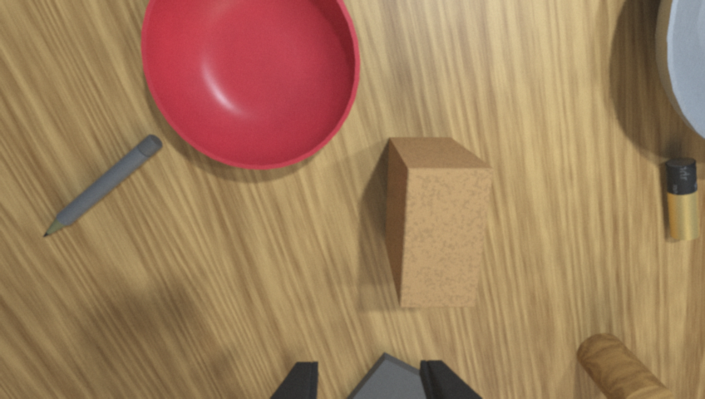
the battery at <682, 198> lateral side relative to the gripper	Right.
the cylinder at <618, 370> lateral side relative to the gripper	Right.
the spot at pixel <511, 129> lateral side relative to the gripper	Right.
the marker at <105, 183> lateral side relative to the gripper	Left.
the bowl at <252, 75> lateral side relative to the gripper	Left.
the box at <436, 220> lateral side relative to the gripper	Right.
